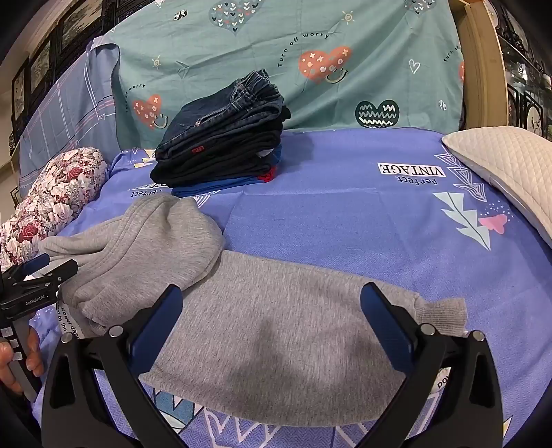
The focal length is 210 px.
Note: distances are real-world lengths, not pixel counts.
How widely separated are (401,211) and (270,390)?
30.7 cm

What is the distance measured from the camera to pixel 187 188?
0.410 meters

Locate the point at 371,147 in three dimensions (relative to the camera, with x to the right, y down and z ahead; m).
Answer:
(0.227, -0.182, 0.449)

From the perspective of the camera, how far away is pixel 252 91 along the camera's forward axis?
1.036ft

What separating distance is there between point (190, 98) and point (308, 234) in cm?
57.5

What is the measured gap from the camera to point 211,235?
0.266 m

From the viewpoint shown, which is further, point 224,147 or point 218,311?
point 224,147

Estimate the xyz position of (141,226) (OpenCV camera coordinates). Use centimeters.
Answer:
(-19.3, 0.3, 26.3)

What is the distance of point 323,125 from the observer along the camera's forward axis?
0.571 meters

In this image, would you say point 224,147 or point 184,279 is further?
point 224,147

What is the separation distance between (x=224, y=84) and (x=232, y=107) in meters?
0.301

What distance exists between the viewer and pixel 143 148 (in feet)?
2.094

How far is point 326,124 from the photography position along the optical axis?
0.570 meters

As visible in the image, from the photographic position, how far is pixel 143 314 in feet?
0.242

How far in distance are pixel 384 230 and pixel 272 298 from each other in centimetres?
18.1

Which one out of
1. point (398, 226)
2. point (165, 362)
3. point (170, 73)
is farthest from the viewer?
point (170, 73)

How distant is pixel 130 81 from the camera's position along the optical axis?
49.3cm

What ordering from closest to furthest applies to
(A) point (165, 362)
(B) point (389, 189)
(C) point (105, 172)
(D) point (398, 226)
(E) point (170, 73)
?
(A) point (165, 362) → (D) point (398, 226) → (B) point (389, 189) → (E) point (170, 73) → (C) point (105, 172)

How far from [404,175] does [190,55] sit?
26.57 inches

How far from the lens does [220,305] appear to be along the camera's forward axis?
0.661 ft

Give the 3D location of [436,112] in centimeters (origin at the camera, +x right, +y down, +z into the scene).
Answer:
(53.1, -36.9, 48.2)

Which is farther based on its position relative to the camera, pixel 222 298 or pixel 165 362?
pixel 222 298
